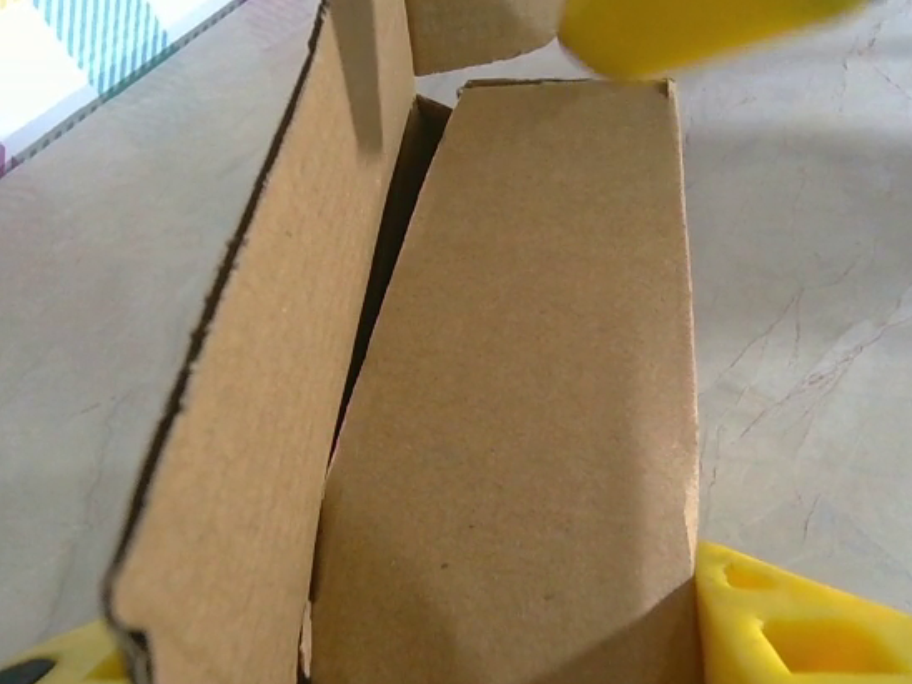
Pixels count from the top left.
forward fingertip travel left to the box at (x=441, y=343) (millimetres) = 19
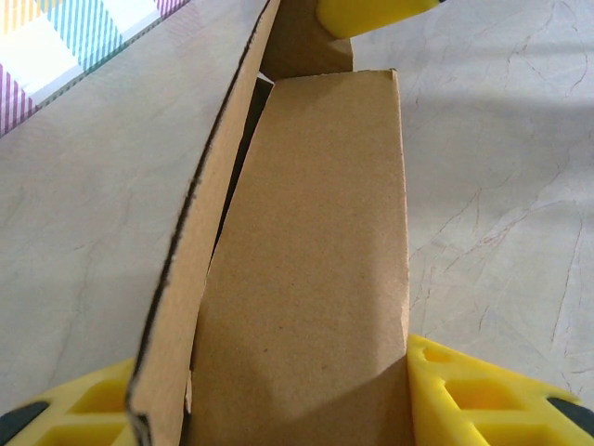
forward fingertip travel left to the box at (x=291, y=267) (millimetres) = 6
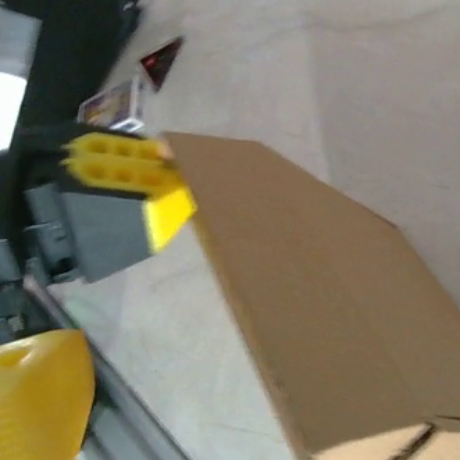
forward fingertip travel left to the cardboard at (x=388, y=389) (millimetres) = 50
